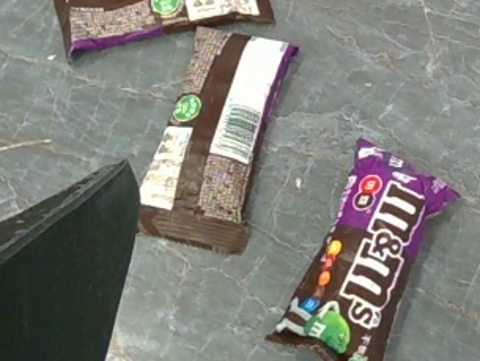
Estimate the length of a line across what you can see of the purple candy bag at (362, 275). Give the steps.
Physical size ≈ 9.9 cm
Edges: (326, 356), (411, 169)
Size in the image = √((411 - 326)² + (356 - 169)²) = 205 px
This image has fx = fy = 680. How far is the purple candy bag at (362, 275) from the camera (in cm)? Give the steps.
Distance = focal length · physical size / size in the image = 680 · 9.9 / 205 = 32.8 cm
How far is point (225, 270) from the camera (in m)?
0.34
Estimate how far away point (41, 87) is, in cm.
39.4
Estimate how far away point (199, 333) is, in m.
0.33
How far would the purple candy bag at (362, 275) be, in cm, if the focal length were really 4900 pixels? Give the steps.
Distance = focal length · physical size / size in the image = 4900 · 9.9 / 205 = 236.6 cm
